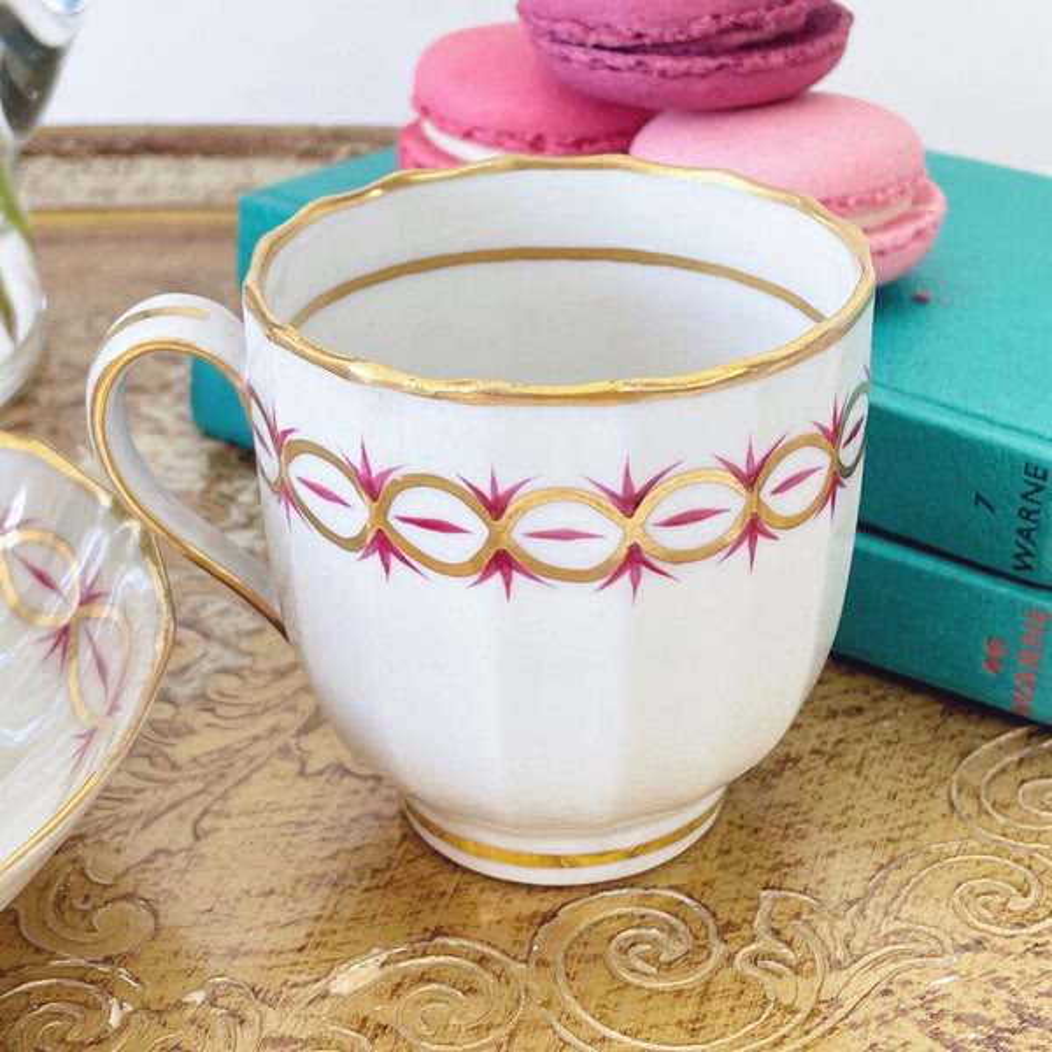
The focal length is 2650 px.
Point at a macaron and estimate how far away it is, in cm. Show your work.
Location: (819, 165)
Opposite edges: (651, 120), (945, 207)
Size in the image = √((945 − 651)² + (207 − 120)²) = 307 px
Real size ≈ 4.2 cm
Depth = focal length × real size / size in the image = 2650 × 4.2 / 307 = 36.3 cm
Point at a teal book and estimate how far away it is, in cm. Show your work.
Location: (249, 230)
Opposite edges: (200, 426), (330, 167)
Size in the image = √((330 − 200)² + (426 − 167)²) = 290 px
Real size ≈ 4.4 cm
Depth = focal length × real size / size in the image = 2650 × 4.4 / 290 = 40.2 cm
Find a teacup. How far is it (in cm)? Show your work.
Location: (540, 484)
Opposite edges: (409, 174), (688, 842)
Size in the image = √((688 − 409)² + (842 − 174)²) = 724 px
Real size ≈ 8.1 cm
Depth = focal length × real size / size in the image = 2650 × 8.1 / 724 = 29.6 cm
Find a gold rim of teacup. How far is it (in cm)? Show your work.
Location: (554, 391)
Opposite edges: (244, 291), (870, 291)
Size in the image = 870 − 244 = 626 px
Real size ≈ 6.6 cm
Depth = focal length × real size / size in the image = 2650 × 6.6 / 626 = 27.9 cm
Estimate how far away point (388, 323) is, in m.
0.33
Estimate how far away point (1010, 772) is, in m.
0.34
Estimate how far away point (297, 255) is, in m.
0.31
